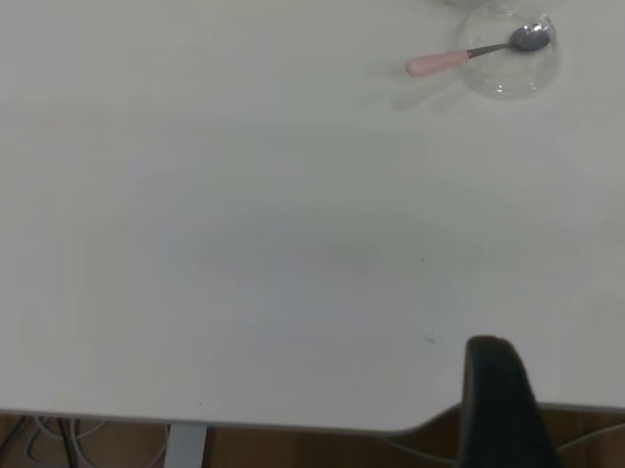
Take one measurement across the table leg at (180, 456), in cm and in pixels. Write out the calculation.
Physical span ≈ 6.3 cm
Edge pixels: (165, 454), (202, 459)
Span in the image = sqrt((202 - 165)^2 + (459 - 454)^2) = 37 px
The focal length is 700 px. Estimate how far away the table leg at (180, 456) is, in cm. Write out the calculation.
Distance from the camera = focal length * physical span / span in the image = 700 * 6.3 / 37 = 119.2 cm
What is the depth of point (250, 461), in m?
1.22
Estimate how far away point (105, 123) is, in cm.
52.4
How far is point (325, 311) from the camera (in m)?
0.47
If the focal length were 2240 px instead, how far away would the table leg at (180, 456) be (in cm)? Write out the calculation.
Distance from the camera = focal length * physical span / span in the image = 2240 * 6.3 / 37 = 381.4 cm
